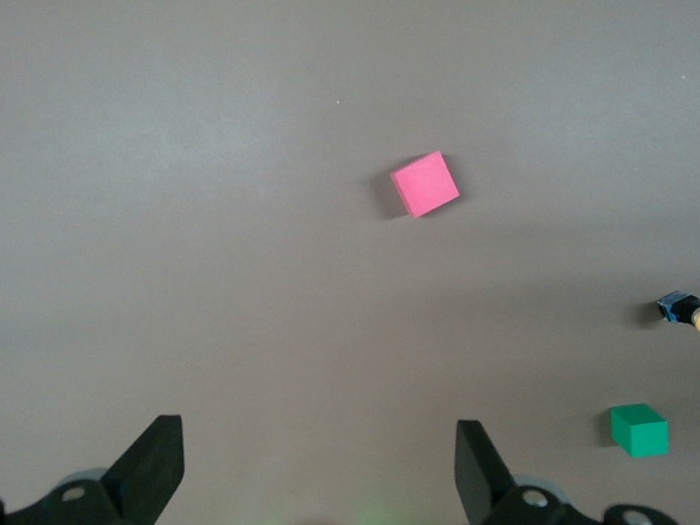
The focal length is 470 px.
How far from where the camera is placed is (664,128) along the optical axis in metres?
0.595

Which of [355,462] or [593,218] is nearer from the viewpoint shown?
[593,218]

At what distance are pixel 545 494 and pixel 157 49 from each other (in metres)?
0.645

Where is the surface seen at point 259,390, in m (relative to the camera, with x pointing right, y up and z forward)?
(-0.131, -0.185, 0.667)

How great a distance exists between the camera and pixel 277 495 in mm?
697

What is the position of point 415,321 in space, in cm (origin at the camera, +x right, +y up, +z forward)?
(9.1, -8.3, 64.5)

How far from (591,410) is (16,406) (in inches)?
33.24

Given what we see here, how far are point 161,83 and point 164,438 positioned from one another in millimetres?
567

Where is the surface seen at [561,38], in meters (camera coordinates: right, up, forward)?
(0.263, 0.278, 0.578)

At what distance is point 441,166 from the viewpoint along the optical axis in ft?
1.804

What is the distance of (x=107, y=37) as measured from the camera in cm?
58.3

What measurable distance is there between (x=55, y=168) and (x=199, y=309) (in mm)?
265

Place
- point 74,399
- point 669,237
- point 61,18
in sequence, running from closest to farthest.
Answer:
point 61,18, point 669,237, point 74,399

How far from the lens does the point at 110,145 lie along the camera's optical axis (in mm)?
608

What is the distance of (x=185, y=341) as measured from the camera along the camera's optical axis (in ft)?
2.150

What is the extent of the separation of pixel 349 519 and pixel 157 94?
0.667 meters

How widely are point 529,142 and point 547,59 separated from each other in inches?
4.01

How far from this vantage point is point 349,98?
0.593 m

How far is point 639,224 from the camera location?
0.617m

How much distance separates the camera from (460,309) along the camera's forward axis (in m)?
0.641

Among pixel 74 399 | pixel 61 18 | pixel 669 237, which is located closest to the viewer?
pixel 61 18

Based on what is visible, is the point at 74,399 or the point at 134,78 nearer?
the point at 134,78

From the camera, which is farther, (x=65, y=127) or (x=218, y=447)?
(x=218, y=447)
